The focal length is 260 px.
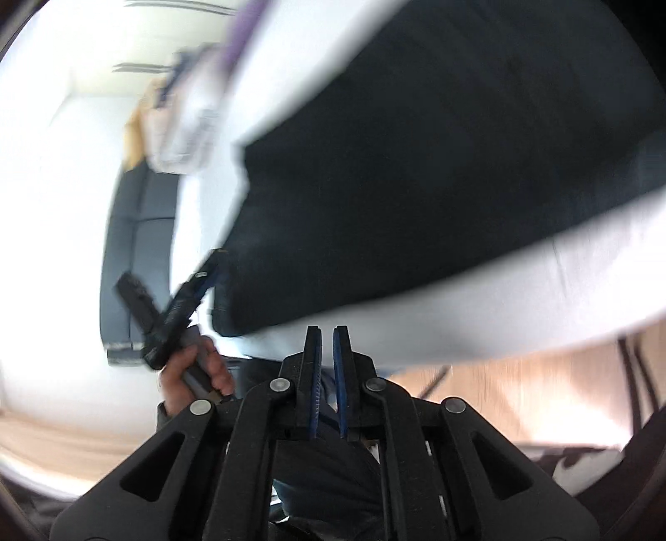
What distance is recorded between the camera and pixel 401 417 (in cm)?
6.2

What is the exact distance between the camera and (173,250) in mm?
1634

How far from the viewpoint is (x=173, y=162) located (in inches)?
40.04

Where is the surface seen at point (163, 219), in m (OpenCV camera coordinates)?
(-1.235, -0.386, 1.603)

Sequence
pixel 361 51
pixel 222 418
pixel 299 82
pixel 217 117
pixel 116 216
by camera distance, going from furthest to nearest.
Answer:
pixel 116 216
pixel 217 117
pixel 299 82
pixel 361 51
pixel 222 418

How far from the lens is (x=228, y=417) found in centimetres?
6.6

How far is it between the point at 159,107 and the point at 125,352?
4.839ft

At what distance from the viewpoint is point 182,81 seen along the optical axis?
32.40 inches

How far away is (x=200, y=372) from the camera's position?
0.767ft

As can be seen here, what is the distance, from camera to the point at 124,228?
1.451 metres

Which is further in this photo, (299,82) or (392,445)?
(299,82)

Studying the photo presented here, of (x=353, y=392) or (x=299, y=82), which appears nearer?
(x=353, y=392)

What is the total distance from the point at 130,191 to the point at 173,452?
2246 mm

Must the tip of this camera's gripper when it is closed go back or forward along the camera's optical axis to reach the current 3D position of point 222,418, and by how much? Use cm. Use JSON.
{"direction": "back", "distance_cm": 6.4}

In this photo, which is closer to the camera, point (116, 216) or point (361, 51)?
point (361, 51)

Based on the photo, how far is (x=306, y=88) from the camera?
251 mm

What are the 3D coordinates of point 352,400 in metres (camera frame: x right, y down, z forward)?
(0.008, 0.041, 0.074)

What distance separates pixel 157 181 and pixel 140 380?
1.536m

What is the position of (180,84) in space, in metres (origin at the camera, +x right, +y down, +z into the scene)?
(-0.708, -0.885, 0.818)

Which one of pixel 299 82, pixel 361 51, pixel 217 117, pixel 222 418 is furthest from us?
pixel 217 117

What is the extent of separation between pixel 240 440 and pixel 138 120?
150.9cm

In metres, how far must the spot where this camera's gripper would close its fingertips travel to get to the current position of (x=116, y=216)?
2.150

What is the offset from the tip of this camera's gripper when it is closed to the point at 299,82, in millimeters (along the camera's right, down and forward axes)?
(-40, -286, 142)

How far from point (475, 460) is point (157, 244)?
1974mm

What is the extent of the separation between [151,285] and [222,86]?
131.8 cm

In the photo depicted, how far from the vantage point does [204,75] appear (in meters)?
0.860
